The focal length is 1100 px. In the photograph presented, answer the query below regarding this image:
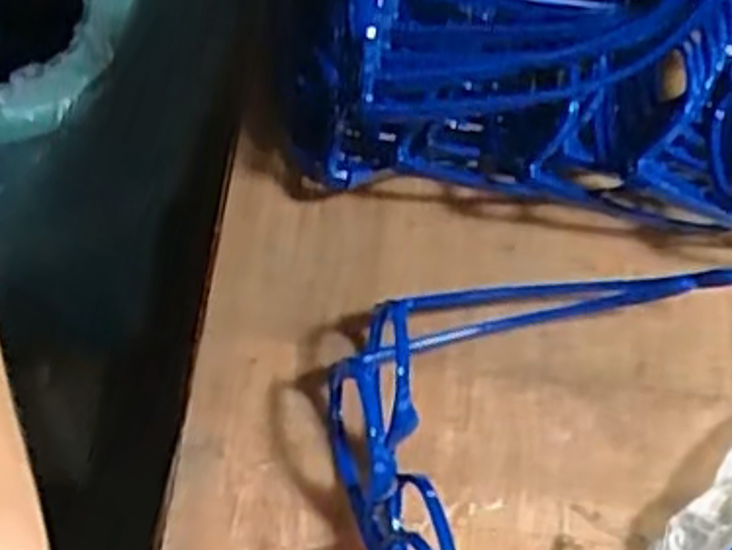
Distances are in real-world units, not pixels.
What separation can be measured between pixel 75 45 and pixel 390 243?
0.264 meters

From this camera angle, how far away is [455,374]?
40.2 centimetres

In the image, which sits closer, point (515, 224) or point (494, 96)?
point (494, 96)

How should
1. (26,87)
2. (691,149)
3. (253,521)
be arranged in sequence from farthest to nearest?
(26,87), (691,149), (253,521)

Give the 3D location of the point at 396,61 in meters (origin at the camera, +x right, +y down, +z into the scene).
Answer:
(0.011, -0.074, 0.386)

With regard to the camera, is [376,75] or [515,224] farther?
[515,224]

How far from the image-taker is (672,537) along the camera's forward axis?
356 millimetres

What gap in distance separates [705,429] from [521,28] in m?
0.157

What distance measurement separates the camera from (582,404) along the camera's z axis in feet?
1.298

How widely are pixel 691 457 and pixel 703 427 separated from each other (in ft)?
0.044

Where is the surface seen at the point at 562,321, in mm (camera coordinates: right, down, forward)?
(74, 18, 409)

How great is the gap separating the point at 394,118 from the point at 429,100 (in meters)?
0.018

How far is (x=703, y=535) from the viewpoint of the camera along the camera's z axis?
0.352m

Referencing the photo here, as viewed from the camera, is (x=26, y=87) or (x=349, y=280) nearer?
(x=349, y=280)

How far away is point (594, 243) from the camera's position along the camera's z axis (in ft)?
1.421

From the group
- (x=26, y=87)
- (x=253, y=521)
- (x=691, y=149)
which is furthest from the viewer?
(x=26, y=87)

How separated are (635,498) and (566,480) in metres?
0.024

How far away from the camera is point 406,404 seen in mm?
364

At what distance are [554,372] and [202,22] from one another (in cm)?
57.6

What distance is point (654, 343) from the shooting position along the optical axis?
0.409 m

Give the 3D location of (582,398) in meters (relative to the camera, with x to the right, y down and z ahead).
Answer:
(0.079, 0.045, 0.396)

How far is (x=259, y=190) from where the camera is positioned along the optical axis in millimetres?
437

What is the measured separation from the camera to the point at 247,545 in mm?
368
